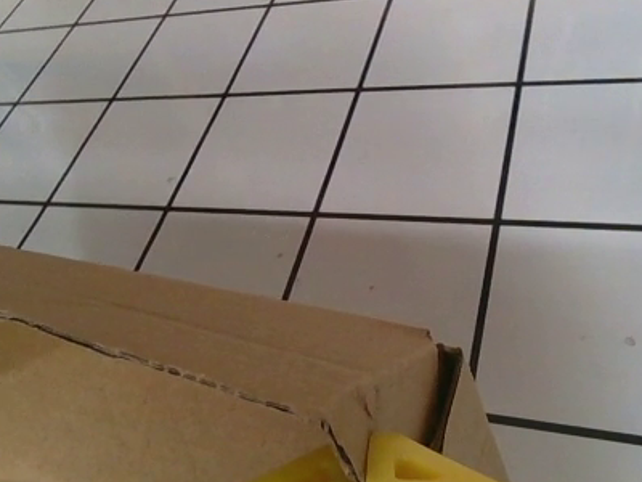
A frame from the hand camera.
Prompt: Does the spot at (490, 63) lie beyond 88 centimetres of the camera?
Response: no

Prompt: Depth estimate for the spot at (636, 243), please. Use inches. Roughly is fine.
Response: 11 inches

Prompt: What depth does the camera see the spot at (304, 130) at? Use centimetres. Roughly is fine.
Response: 40 centimetres

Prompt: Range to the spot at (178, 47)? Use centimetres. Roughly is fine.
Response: 50 centimetres

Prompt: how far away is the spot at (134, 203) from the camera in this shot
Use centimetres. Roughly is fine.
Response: 41 centimetres

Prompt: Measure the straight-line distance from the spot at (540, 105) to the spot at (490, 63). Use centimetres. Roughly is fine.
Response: 5 centimetres

